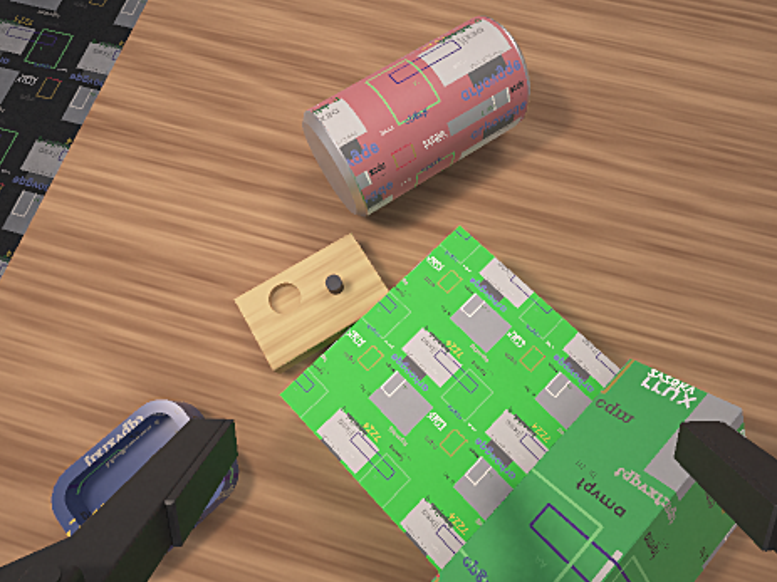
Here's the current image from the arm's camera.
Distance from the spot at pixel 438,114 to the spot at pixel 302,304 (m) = 0.128
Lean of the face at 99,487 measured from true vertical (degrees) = 90
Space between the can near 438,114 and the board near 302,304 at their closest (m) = 0.011
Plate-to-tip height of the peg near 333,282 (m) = 0.009
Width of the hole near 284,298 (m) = 0.019
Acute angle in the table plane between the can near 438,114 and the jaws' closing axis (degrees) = 34
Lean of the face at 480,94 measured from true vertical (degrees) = 48
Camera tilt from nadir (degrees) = 17
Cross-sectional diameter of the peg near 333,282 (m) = 0.009
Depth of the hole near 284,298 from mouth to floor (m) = 0.006
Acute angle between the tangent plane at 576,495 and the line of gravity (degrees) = 46
